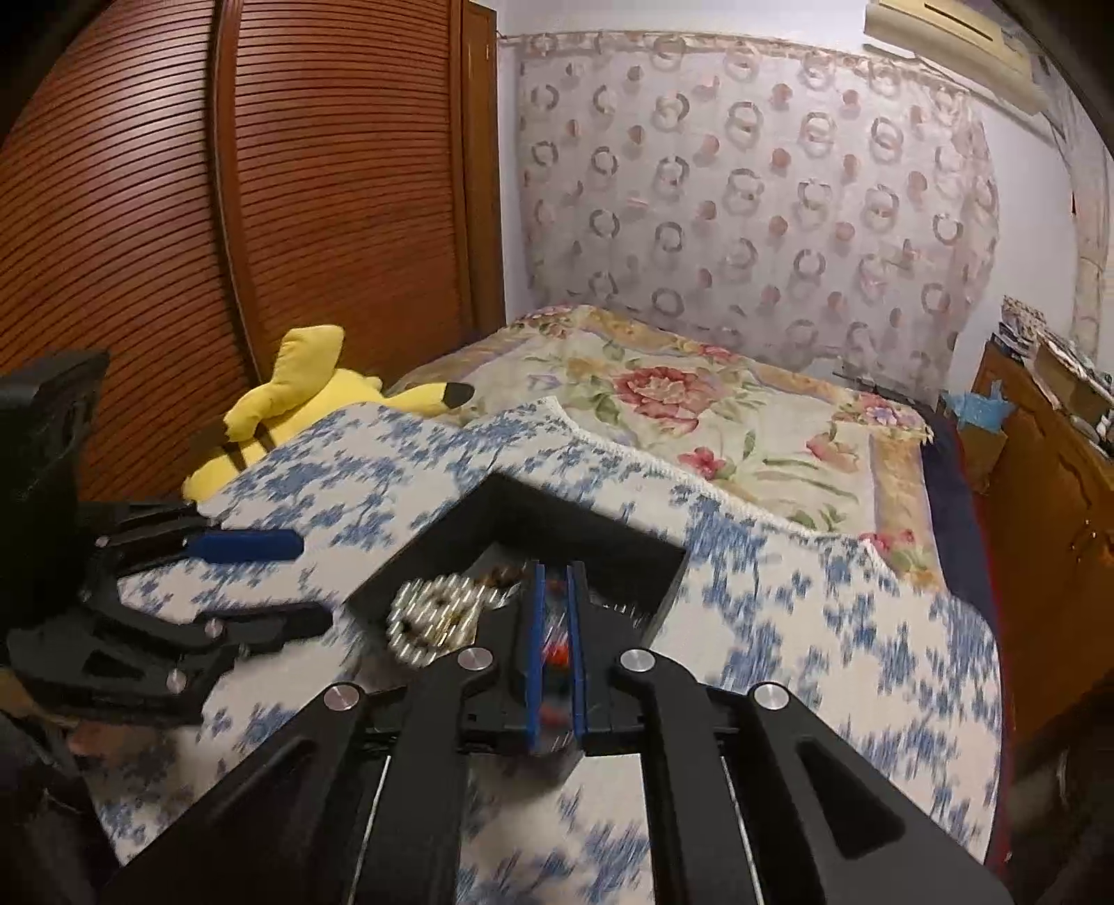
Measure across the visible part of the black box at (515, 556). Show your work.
Real size ≈ 15.2 cm
Edge pixels: (395, 554), (687, 560)
Size in pixels = √((687 - 395)² + (560 - 554)²) = 292 px
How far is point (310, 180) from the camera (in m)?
0.648
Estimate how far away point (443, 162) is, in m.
0.950
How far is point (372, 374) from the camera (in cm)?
102.8
